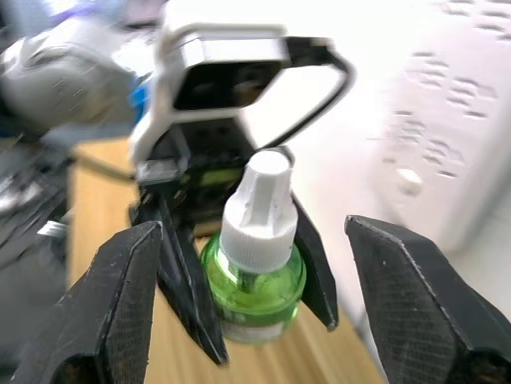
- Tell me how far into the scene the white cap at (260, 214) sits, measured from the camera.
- That's 126 millimetres.
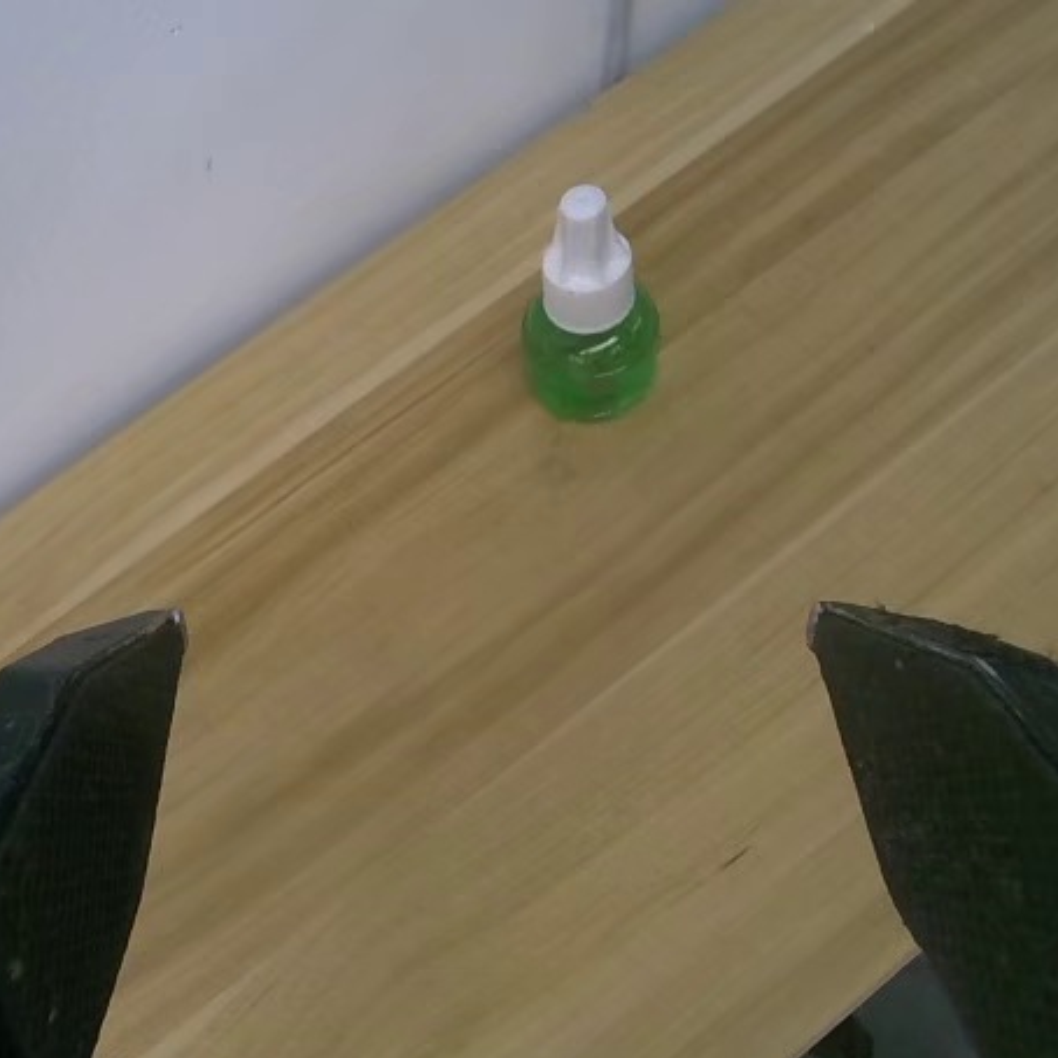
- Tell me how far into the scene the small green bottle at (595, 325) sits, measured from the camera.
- That's 277 millimetres.
